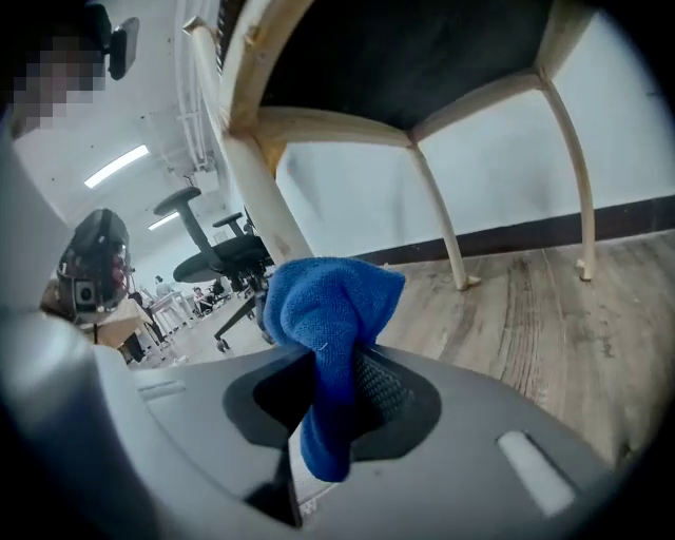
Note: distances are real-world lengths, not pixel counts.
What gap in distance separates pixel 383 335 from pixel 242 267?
69.5cm

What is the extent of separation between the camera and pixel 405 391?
0.175ft

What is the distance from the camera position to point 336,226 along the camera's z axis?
3.167 ft

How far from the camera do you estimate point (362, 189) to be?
68.9cm

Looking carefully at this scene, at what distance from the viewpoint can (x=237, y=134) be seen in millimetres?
87

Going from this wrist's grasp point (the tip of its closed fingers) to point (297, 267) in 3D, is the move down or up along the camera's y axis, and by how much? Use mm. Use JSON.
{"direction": "up", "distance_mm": 52}

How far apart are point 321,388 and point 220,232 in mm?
5764

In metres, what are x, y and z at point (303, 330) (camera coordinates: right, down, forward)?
(-0.021, 0.039, 0.092)

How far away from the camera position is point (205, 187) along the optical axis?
2.939 meters

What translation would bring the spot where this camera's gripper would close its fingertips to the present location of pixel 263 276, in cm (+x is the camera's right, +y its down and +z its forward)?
(-41.1, 1.0, 74.0)

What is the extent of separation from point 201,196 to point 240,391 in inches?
212.16

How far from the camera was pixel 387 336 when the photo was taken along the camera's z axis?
1.141ft

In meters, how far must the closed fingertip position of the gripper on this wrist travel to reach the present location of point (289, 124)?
0.183

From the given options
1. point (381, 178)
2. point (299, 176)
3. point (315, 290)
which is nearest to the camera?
point (315, 290)

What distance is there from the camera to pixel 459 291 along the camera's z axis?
355 mm

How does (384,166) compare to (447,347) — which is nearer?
(447,347)

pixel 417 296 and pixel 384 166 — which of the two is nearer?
pixel 417 296

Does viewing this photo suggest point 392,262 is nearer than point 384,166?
No

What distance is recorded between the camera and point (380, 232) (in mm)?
741

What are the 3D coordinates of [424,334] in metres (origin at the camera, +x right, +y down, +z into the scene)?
(0.183, 0.146, 0.297)

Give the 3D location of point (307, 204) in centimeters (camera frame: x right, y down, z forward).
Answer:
(-21.7, -44.3, 109.2)

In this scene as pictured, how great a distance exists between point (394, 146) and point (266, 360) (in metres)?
0.364

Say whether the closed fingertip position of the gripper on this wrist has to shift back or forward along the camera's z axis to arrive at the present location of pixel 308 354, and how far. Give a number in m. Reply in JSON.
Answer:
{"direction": "back", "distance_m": 0.024}

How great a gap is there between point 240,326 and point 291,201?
1.058 metres

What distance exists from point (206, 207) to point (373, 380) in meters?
5.863

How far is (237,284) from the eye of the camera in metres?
0.838

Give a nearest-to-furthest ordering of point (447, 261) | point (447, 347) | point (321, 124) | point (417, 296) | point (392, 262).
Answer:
point (321, 124) < point (447, 347) < point (417, 296) < point (447, 261) < point (392, 262)
